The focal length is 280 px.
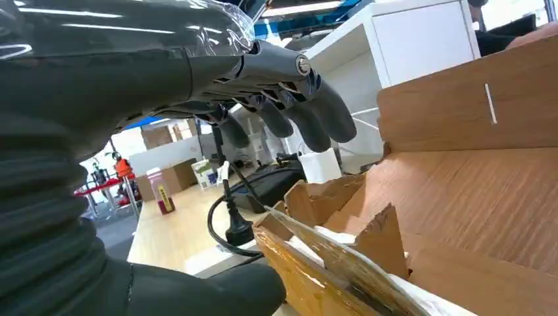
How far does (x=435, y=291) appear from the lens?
0.433ft

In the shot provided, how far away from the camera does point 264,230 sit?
20.9 cm

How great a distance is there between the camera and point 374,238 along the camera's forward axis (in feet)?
0.462

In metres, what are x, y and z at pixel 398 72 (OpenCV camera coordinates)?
(0.151, -0.115, 0.370)

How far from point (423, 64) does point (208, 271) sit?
379 mm

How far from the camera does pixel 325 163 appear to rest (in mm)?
350

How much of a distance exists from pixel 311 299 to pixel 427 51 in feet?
1.237

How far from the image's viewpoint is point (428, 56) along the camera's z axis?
39.1 centimetres

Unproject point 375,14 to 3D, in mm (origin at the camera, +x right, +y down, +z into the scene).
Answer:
(116, -183, 354)

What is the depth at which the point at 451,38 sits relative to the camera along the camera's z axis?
0.409m

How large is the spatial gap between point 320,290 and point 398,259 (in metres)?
0.045

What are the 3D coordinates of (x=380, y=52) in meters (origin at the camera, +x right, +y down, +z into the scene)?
(0.123, -0.138, 0.360)

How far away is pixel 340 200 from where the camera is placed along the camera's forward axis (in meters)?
0.250

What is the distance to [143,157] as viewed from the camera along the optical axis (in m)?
1.412

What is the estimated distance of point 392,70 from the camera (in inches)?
14.42
